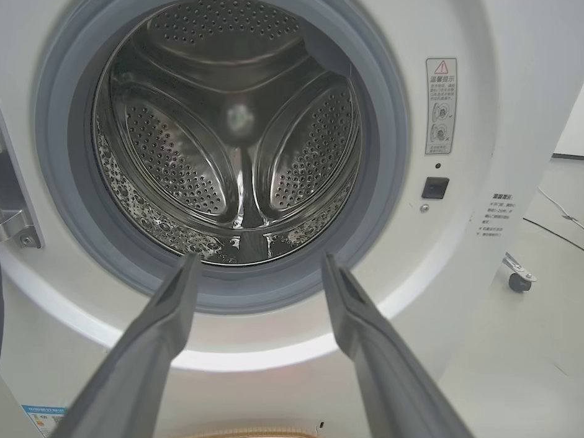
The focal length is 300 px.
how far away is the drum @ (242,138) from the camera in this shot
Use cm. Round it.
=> 58 cm
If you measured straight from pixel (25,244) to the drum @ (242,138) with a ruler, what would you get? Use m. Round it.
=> 0.39 m
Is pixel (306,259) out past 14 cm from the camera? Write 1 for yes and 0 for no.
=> 1
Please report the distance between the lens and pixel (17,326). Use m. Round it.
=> 0.29 m
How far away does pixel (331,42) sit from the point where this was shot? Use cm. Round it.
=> 25 cm
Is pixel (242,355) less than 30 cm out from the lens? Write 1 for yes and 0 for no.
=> 0
